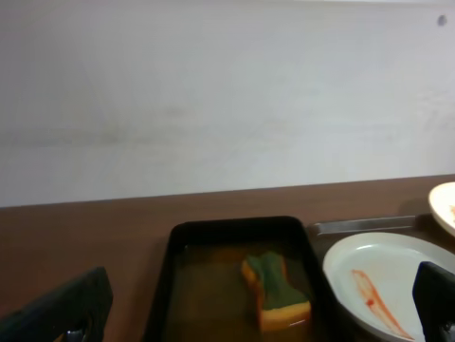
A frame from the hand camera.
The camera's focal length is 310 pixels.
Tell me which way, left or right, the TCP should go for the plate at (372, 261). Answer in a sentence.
The side of the gripper that the plate at (372, 261) is on is the right.

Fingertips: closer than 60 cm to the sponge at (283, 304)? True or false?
True

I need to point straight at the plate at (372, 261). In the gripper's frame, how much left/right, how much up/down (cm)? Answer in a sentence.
To line the gripper up with the plate at (372, 261) in its own frame, it should move 15.0 cm right and 22.7 cm down.

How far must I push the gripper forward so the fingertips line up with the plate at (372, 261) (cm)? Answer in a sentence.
Along the tool axis, the plate at (372, 261) sits beyond the tool tip by 25.7 cm.

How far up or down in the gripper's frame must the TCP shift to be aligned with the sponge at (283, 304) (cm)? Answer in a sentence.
The up/down offset of the sponge at (283, 304) from the tool axis, in the gripper's frame, is 19.8 cm down.

